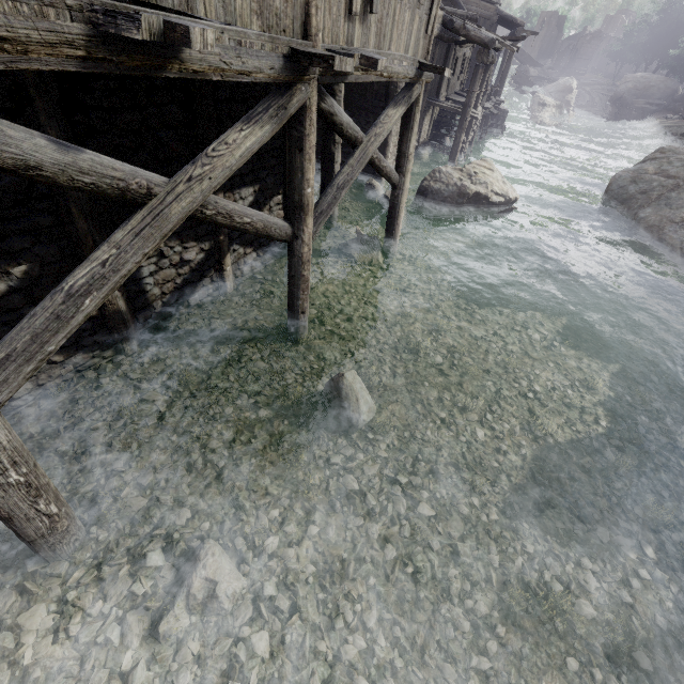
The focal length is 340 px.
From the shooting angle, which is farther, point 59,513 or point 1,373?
point 59,513

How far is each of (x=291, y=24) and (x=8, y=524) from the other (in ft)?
19.9

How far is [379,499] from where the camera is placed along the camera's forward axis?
502 centimetres

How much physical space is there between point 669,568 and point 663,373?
505 centimetres

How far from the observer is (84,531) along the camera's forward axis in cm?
411

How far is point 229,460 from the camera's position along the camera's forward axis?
5.09 meters

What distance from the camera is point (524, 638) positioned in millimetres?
4055

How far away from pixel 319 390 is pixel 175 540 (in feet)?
10.1

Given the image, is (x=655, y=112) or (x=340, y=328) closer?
(x=340, y=328)

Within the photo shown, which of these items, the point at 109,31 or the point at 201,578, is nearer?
the point at 109,31

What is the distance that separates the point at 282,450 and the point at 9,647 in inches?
131

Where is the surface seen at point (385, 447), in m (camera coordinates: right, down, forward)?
(0.72, 1.75, 5.69)

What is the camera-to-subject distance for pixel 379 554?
14.8ft

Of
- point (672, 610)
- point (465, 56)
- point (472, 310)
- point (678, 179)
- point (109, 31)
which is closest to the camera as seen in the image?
point (109, 31)

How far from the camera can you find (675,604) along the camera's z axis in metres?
4.53

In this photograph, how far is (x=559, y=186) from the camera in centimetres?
1884

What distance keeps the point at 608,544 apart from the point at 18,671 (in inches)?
283

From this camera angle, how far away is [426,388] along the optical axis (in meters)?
6.81

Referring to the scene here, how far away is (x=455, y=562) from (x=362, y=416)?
2.36m

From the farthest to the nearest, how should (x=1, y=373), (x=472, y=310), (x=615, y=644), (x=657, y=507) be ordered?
(x=472, y=310), (x=657, y=507), (x=615, y=644), (x=1, y=373)

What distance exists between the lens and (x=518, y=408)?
675cm

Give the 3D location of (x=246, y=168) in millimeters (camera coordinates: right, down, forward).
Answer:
(-1976, -3588, 7066)

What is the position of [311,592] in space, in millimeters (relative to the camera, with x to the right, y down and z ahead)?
(-363, 2989, 4078)
